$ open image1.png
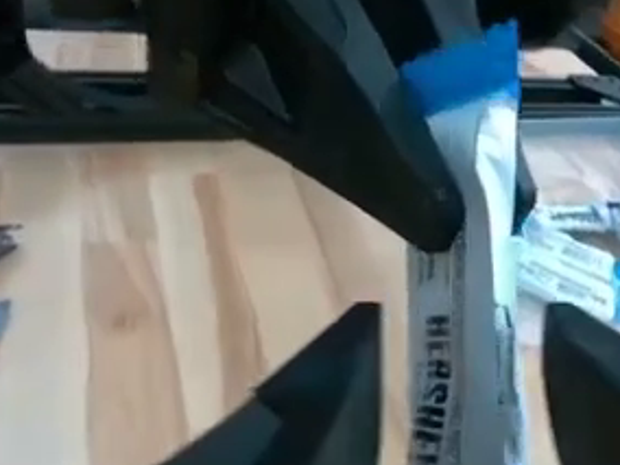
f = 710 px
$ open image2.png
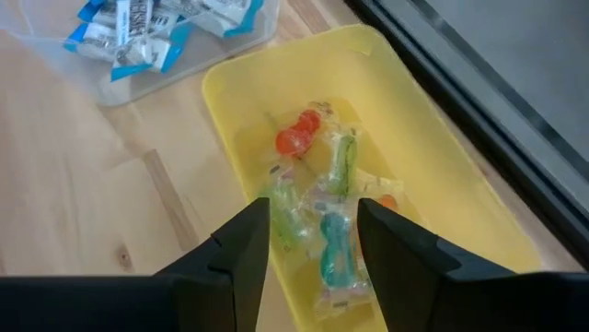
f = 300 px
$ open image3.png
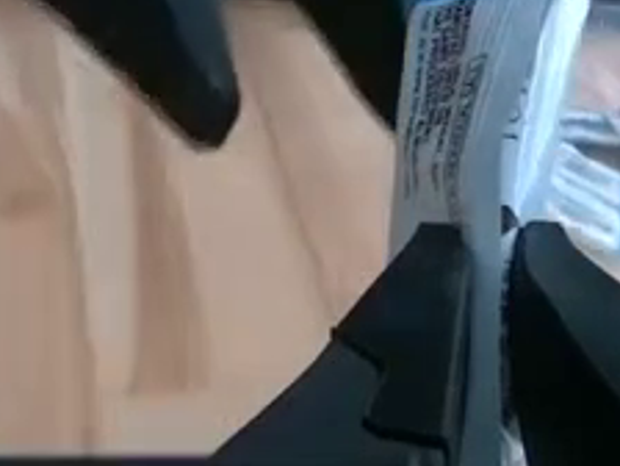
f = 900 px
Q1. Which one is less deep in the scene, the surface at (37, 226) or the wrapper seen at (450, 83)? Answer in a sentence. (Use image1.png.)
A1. Of the surface at (37, 226) and the wrapper seen at (450, 83), the camera is closer to the wrapper seen at (450, 83).

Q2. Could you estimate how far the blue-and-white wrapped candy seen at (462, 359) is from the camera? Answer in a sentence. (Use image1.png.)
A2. The blue-and-white wrapped candy seen at (462, 359) has a depth from the camera of 10.7 cm.

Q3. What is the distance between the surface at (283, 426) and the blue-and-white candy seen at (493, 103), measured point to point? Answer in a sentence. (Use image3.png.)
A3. The distance from the surface at (283, 426) to the blue-and-white candy seen at (493, 103) is 5.9 cm.

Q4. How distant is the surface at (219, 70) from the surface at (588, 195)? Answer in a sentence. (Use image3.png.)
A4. The real-world distance between the surface at (588, 195) and the surface at (219, 70) is approximately 37.7 cm.

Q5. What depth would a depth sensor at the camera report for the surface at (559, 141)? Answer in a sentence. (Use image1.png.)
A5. The scene depth at the surface at (559, 141) is 60.9 cm.

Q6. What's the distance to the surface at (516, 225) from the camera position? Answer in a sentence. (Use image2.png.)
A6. The distance from the camera to the surface at (516, 225) comes out to 15.8 cm.

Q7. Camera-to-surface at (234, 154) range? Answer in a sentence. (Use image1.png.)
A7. From where the picture was taken, the surface at (234, 154) is about 53.2 cm away.

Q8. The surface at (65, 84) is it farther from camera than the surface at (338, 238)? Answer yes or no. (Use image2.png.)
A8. yes

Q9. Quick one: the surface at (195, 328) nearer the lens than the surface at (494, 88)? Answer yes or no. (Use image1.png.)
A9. no

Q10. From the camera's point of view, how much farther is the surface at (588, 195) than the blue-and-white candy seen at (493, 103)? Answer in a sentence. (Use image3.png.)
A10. Subtracting the depth of the blue-and-white candy seen at (493, 103) from that of the surface at (588, 195) gives 35.3 cm.

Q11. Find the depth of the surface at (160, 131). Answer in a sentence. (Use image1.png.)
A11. The distance from the camera to the surface at (160, 131) is 53.0 cm.

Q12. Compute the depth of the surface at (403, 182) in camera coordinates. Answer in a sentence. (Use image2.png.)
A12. The depth of the surface at (403, 182) is 22.7 cm.

